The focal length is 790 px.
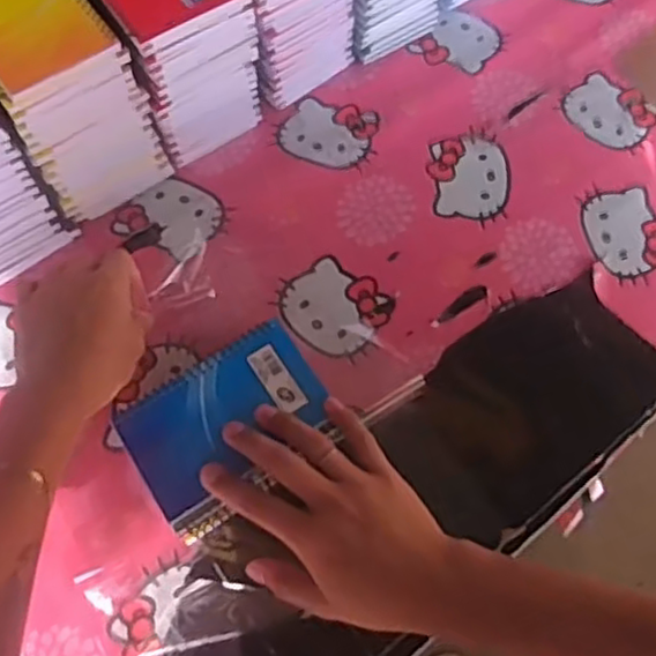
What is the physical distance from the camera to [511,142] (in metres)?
0.69

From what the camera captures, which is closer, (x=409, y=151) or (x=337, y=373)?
(x=337, y=373)

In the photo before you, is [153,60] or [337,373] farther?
[337,373]

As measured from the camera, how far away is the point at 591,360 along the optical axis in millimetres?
618

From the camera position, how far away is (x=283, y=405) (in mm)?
543

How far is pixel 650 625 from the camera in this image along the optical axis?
0.43 meters

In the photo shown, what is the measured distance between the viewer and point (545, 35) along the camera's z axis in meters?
0.73

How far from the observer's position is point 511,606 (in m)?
0.46

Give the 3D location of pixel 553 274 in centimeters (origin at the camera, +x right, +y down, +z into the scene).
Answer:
(18.5, -4.5, 64.1)

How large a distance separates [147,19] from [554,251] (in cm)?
36.5

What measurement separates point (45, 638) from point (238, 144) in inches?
16.01

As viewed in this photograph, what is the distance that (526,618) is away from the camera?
1.484ft

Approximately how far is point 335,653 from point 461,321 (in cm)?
25.5

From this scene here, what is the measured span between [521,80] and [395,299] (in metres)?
0.26

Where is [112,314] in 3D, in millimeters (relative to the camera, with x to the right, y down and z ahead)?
(-140, -10, 522)

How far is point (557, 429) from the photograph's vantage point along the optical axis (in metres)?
0.60

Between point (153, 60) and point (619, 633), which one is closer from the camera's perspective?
point (619, 633)

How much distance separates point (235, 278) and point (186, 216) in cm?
7.3

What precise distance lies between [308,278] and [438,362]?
0.12 metres

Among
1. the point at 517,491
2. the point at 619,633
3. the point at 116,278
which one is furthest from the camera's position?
the point at 517,491

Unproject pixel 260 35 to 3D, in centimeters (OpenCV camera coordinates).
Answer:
(-5.3, -23.1, 60.9)

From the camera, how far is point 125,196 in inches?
26.30

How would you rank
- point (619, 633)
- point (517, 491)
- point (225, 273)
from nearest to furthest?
point (619, 633), point (517, 491), point (225, 273)
